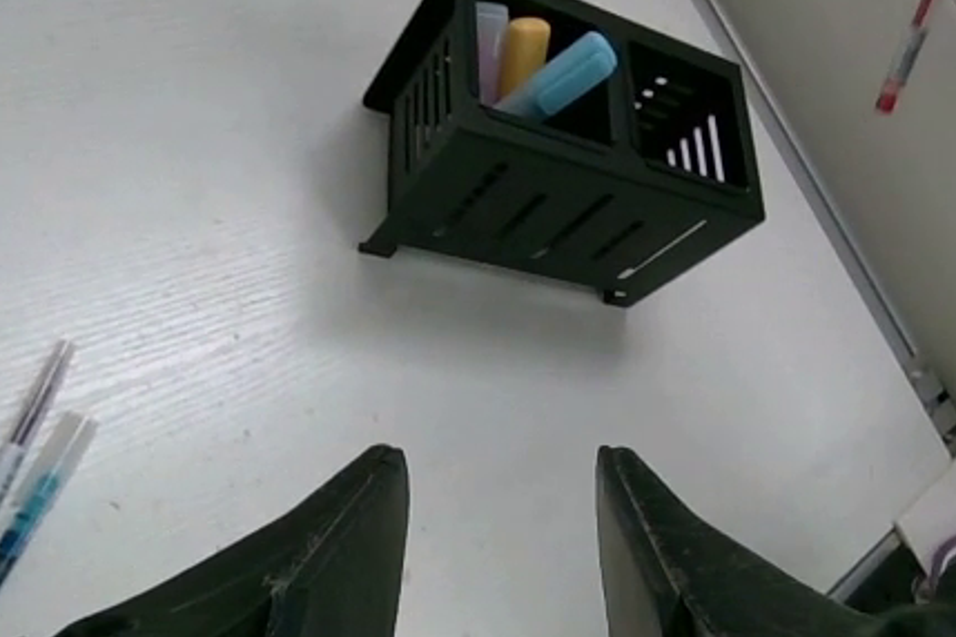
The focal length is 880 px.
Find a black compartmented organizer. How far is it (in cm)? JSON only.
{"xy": [609, 197], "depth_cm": 45.0}
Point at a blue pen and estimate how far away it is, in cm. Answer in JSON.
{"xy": [70, 442], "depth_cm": 38.1}
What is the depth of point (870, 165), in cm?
75.2
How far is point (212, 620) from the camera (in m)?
0.075
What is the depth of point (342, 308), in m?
0.473
